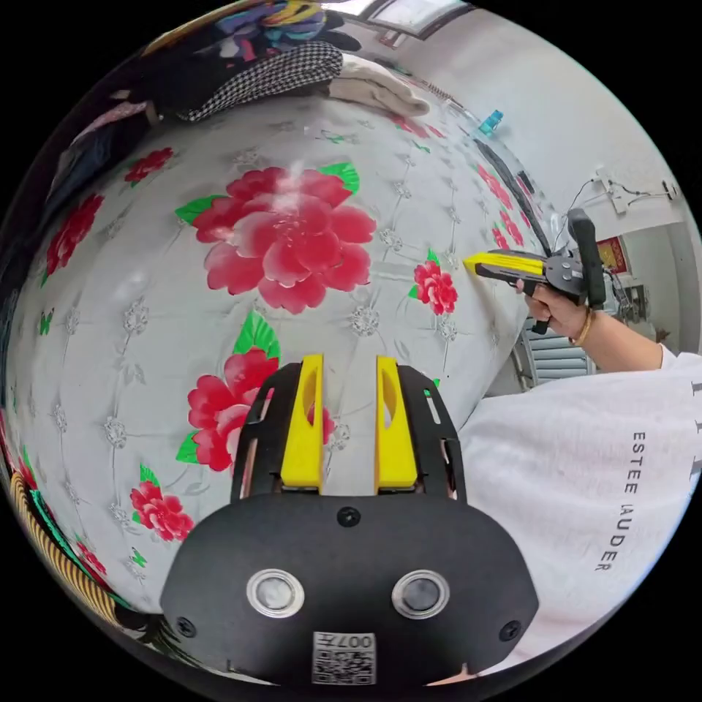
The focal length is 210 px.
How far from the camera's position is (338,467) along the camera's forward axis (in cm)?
22.1

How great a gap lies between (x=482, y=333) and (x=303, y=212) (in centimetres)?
35.1

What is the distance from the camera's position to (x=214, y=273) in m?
0.188

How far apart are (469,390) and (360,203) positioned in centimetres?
34.3

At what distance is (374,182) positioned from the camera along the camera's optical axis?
27.9 centimetres

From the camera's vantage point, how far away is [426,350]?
0.279m

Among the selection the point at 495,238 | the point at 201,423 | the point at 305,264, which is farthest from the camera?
the point at 495,238

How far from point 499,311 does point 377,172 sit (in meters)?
0.365

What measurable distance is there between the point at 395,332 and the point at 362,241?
0.436 feet

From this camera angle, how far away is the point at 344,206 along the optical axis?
0.827 ft

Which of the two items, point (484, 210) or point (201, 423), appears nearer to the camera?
point (201, 423)

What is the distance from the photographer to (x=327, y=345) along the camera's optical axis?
23.2 centimetres

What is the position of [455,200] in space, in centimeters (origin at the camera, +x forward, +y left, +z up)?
(36.6, -23.7, 36.2)

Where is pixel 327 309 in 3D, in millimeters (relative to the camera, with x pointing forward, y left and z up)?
(234, 31, 53)

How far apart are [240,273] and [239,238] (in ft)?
0.159

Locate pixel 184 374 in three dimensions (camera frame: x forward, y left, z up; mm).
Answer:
(172, 178, -20)

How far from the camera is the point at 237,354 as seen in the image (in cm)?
19.5

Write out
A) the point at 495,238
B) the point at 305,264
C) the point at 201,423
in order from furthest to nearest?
1. the point at 495,238
2. the point at 305,264
3. the point at 201,423

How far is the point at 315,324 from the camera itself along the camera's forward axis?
0.228 metres

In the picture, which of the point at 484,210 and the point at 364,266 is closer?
the point at 364,266

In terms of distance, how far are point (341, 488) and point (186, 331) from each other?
0.251 meters

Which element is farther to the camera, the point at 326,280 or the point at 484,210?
the point at 484,210

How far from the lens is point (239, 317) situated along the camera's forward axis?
0.647 ft
